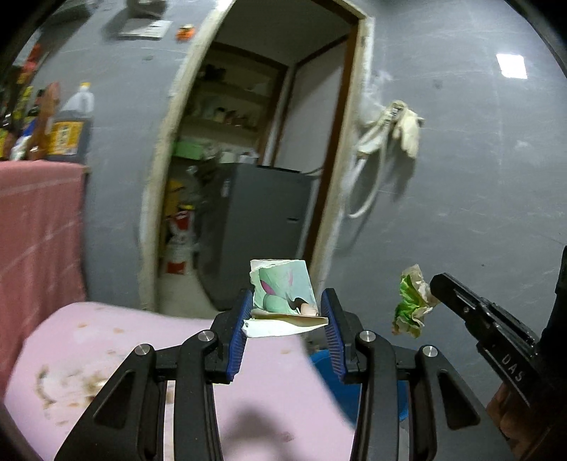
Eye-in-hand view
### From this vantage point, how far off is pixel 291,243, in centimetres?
About 130.8cm.

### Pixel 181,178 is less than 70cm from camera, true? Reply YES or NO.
NO.

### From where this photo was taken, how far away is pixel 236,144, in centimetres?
185.7cm from the camera.

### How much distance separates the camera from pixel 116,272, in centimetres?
Around 54.7cm.

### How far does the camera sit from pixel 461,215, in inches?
That's 21.0in.

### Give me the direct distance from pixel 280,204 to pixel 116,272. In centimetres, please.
Approximately 88.7cm.

